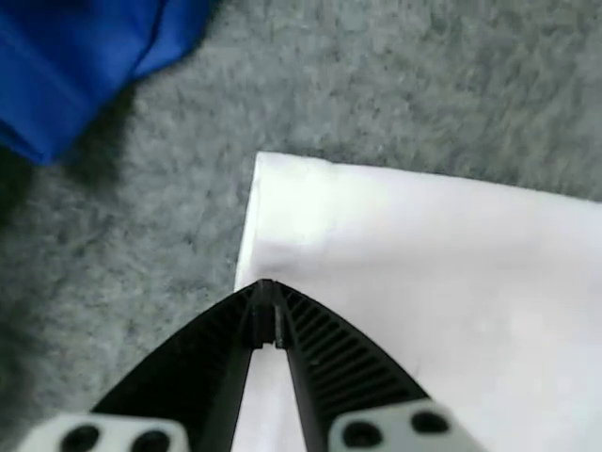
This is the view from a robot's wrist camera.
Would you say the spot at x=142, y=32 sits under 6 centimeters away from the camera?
no
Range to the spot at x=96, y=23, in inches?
4.0 inches
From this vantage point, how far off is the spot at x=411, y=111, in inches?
4.7 inches
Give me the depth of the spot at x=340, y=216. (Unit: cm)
12.1 centimeters
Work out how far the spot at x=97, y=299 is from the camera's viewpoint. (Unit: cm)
12.5 centimeters
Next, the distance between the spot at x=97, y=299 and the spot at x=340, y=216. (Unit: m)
0.074 meters
